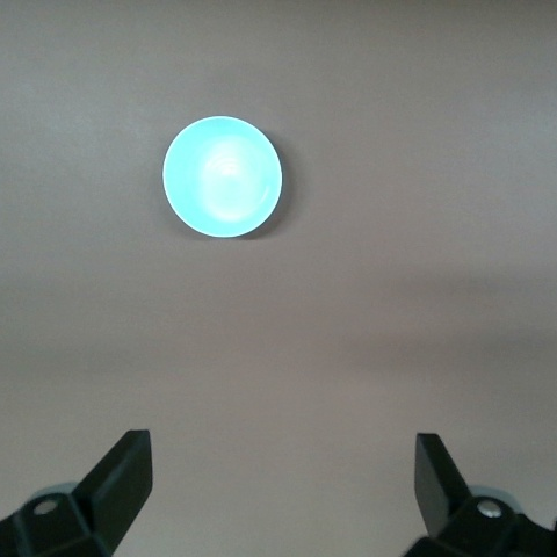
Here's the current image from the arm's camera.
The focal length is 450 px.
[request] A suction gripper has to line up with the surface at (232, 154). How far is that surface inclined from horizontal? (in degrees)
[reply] 7
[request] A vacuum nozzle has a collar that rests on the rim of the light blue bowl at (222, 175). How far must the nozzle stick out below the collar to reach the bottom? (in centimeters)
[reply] 3.0
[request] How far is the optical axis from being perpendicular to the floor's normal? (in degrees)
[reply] 79
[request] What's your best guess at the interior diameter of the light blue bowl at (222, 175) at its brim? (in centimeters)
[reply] 11.2
